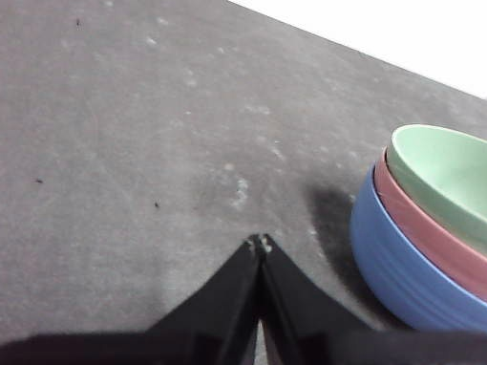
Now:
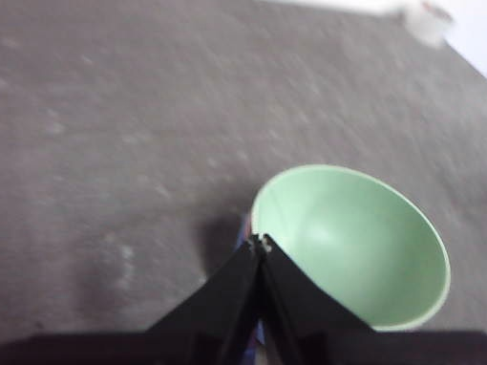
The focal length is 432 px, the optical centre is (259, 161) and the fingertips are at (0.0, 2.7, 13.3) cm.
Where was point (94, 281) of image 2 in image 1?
[210, 193]
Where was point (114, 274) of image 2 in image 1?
[228, 195]
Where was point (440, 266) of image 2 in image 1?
out of view
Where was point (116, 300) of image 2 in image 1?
[229, 214]
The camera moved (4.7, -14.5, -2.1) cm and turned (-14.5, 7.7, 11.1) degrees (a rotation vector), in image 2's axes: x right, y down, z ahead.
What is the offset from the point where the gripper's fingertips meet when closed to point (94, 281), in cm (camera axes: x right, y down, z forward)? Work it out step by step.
Match in image 1: (210, 193)
Lens distortion: small
Without the rotation = (210, 193) rotated by (14.5, -7.7, -11.1) degrees = (146, 98)
Parallax in y = 98 - 281 = -183 px
Pixels from centre = 98 - 161 = -63 px
Depth = (focal length * move down - pixels from centre * move ahead) / parallax = (432 * (-14.5) - (-63) * (-2.1)) / (-183) = (-6264 - 132.3) / (-183) = -6396.3 / (-183) = 35.0 cm
Right of the camera: about -13.2 cm
Down from the camera: about 9.6 cm
Offset = (right, down, depth) - fingertips = (-13.2, 9.6, 35.0) - (0.0, 2.7, 13.3) = (-13.2, 6.9, 21.7) cm
Is that point where the fingertips would close? no
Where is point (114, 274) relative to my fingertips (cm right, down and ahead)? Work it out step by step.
Match in image 1: (228, 195)
Lens distortion: small
Without the rotation = (228, 195) rotated by (14.5, -7.7, -11.1) degrees = (165, 96)
Parallax in y = 96 - 274 = -178 px
Pixels from centre = 96 - 161 = -65 px
Depth = (focal length * move down - pixels from centre * move ahead) / parallax = (432 * (-14.5) - (-65) * (-2.1)) / (-178) = (-6264 - 136.5) / (-178) = -6400.5 / (-178) = 36.0 cm
Right of the camera = (x - centre x) * depth / focal length = (114 - 259) * 36.0 / 432 = -12.1 cm
Down from the camera = (y - centre y) * depth / focal length = (274 - 161) * 36.0 / 432 = 9.4 cm
Offset = (right, down, depth) - fingertips = (-12.1, 9.4, 36.0) - (0.0, 2.7, 13.3) = (-12.1, 6.7, 22.7) cm
Is that point where the fingertips would close? no
